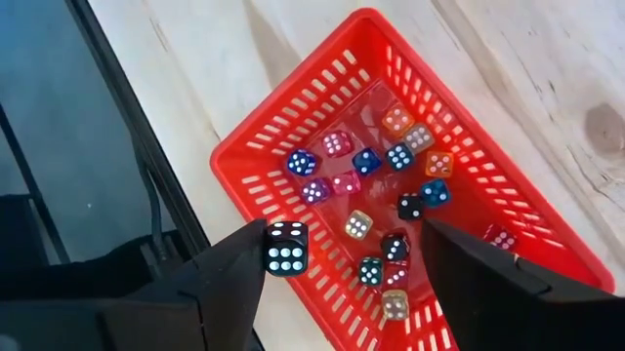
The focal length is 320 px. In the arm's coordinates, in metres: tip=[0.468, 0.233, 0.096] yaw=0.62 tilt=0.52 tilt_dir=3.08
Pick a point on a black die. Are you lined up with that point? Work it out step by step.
Black die: pixel (284, 248)
Where the gripper would land: (394, 201)
Error right in the image: about -0.015 m
Error up in the image: about -0.004 m
Image right, in the arm's axes = (cos(yaw), sin(yaw)) = (cos(0.62), sin(0.62)) = (0.814, 0.581)
Image up, in the arm's axes = (-sin(yaw), cos(yaw)) = (-0.581, 0.814)
Move = error right * image right + error up * image up = -0.015 * (0.814, 0.581) + (-0.004) * (-0.581, 0.814) = (-0.010, -0.012) m
Goal = tip + move = (0.468, 0.233) + (-0.010, -0.012) = (0.458, 0.221) m
Length of the move = sqrt((-0.010)^2 + (-0.012)^2) = 0.016 m
Lined up (within 0.02 m)? 0.016 < 0.02, so yes
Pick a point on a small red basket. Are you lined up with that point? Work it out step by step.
Small red basket: pixel (322, 127)
Where the gripper would land: (394, 201)
Error right in the image: about -0.046 m
Error up in the image: about 0.045 m
Image right, in the arm's axes = (cos(yaw), sin(yaw)) = (cos(0.62), sin(0.62)) = (0.814, 0.581)
Image up, in the arm's axes = (-sin(yaw), cos(yaw)) = (-0.581, 0.814)
Move = error right * image right + error up * image up = -0.046 * (0.814, 0.581) + 0.045 * (-0.581, 0.814) = (-0.064, 0.010) m
Goal = tip + move = (0.468, 0.233) + (-0.064, 0.010) = (0.404, 0.243) m
Length of the move = sqrt((-0.064)^2 + 0.010^2) = 0.065 m
Lined up (within 0.02 m)? 0.065 >= 0.02, so no
